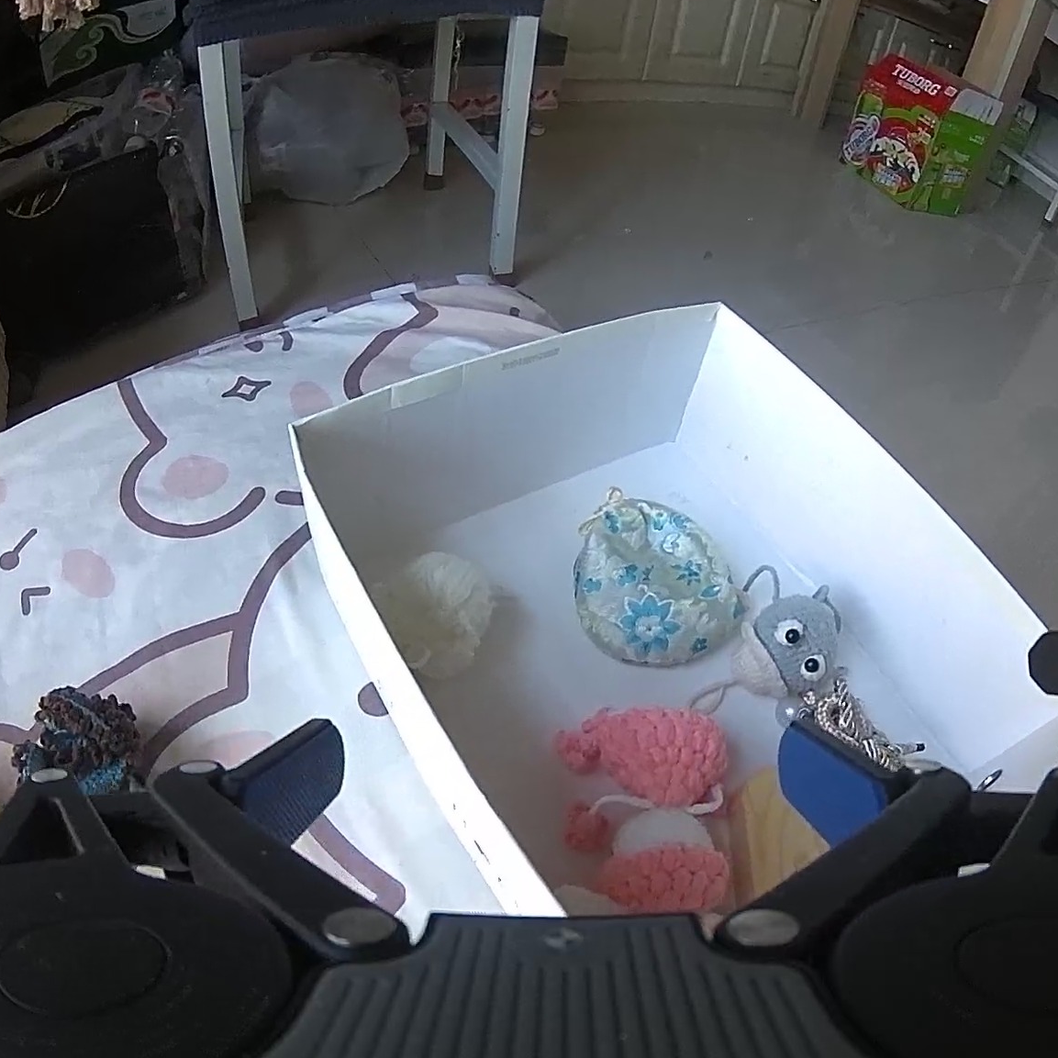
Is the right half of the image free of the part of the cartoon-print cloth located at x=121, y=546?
yes
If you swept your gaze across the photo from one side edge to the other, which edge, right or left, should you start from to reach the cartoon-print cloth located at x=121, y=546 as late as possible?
right
